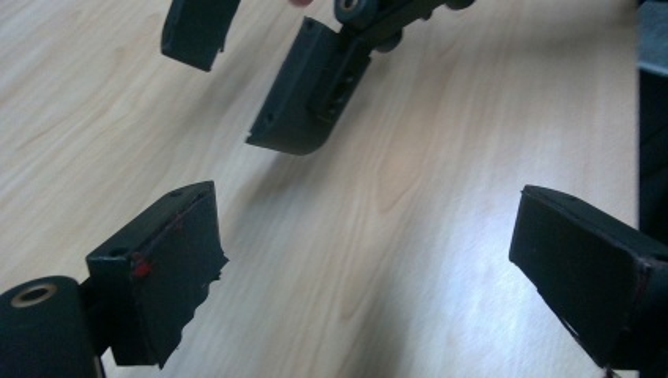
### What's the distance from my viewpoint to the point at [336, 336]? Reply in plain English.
The z-distance from the camera to the point at [336, 336] is 0.157 m.

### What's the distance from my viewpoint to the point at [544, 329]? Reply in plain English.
The z-distance from the camera to the point at [544, 329] is 0.155 m.

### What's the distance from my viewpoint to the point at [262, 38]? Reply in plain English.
The z-distance from the camera to the point at [262, 38] is 0.254 m.

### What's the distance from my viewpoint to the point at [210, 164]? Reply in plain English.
The z-distance from the camera to the point at [210, 164] is 0.203 m.

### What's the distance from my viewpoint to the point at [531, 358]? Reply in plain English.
The z-distance from the camera to the point at [531, 358] is 0.150 m.

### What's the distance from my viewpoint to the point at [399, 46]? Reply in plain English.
The z-distance from the camera to the point at [399, 46] is 0.246 m.

